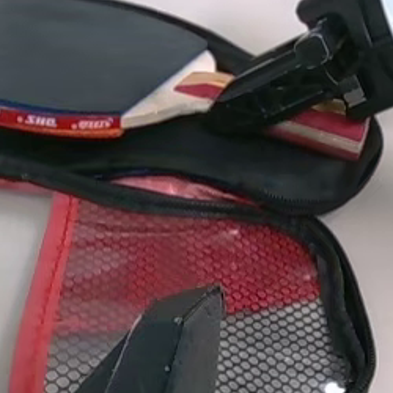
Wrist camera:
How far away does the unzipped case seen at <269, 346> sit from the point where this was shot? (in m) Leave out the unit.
0.217

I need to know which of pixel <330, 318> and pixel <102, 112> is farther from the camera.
pixel <102, 112>

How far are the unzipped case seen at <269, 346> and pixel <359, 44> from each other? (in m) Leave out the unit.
0.129

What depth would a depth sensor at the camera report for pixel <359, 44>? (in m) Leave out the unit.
0.255

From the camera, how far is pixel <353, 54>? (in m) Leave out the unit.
0.258

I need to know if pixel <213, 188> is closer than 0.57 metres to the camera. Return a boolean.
true

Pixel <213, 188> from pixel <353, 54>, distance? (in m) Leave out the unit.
0.082

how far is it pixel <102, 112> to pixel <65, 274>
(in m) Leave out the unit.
0.078

